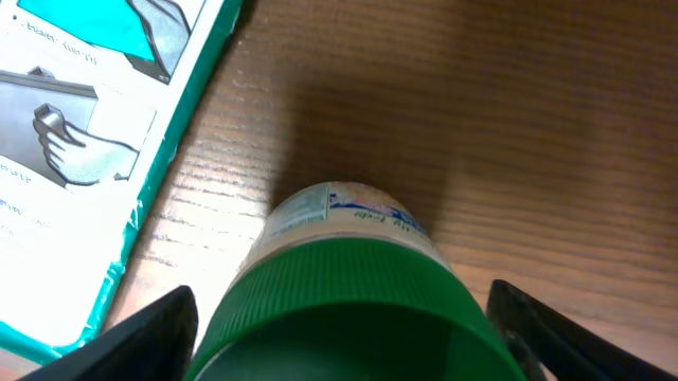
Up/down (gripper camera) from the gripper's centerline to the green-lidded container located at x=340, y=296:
Up.
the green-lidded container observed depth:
55 millimetres.
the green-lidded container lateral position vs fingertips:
Right by 1 millimetre.
